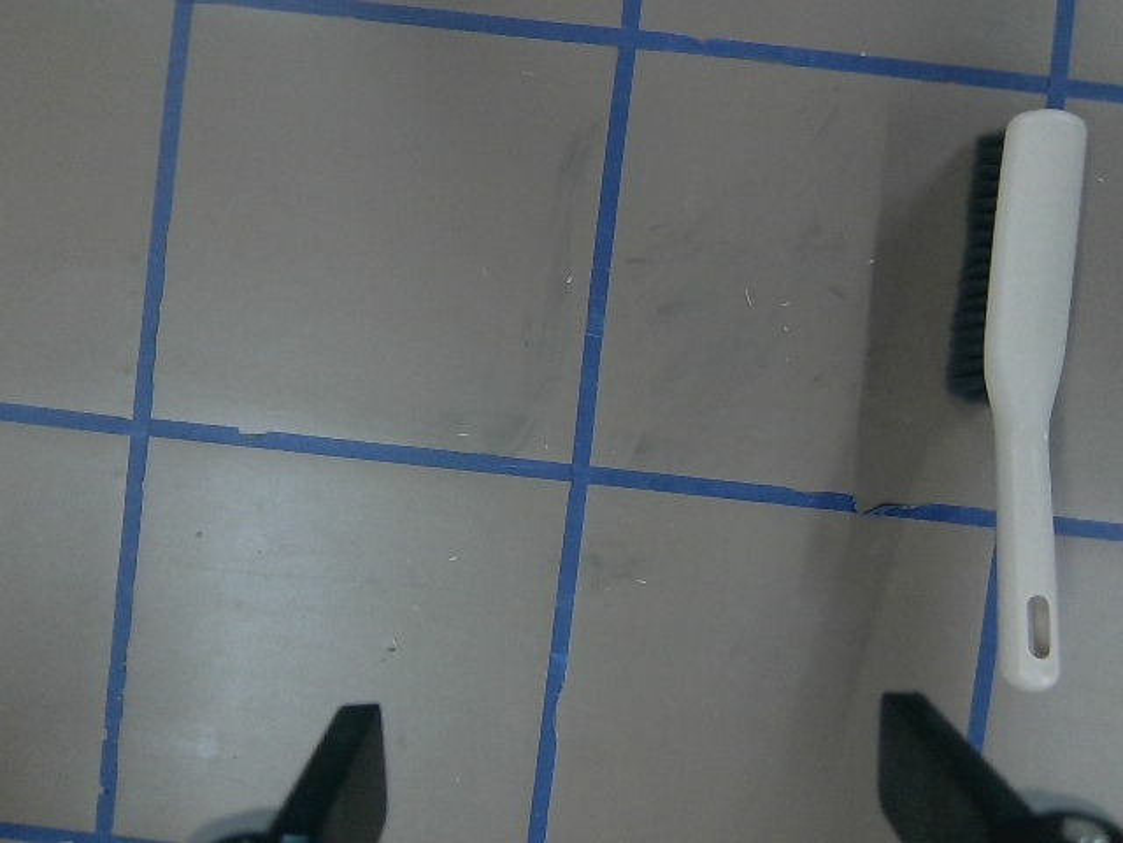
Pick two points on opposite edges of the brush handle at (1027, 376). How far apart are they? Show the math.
True size: about 27.1 cm
Edge pixels: (1013, 683), (1041, 111)
Apparent size = sqrt((1041 - 1013)^2 + (683 - 111)^2) = 573 px
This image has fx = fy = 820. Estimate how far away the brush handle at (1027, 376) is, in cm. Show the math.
Distance from the camera = focal length * true size / apparent size = 820 * 27.1 / 573 = 38.8 cm
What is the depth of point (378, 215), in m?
0.445
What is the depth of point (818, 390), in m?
0.448
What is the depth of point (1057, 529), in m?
0.451
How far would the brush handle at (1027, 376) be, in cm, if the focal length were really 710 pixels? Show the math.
Distance from the camera = focal length * true size / apparent size = 710 * 27.1 / 573 = 33.6 cm
